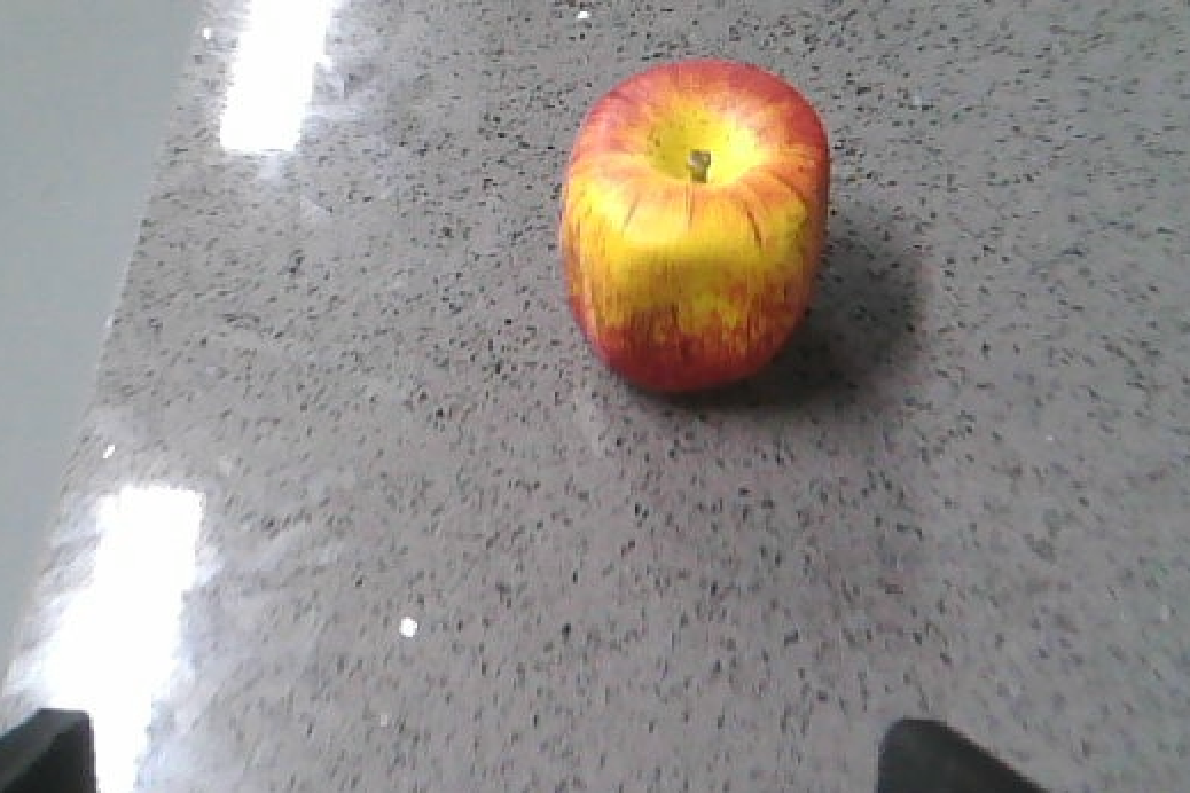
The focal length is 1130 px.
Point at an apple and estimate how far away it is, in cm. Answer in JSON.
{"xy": [700, 161], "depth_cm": 26.4}
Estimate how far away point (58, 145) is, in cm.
150.2
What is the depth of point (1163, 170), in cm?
33.1
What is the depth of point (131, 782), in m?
0.29
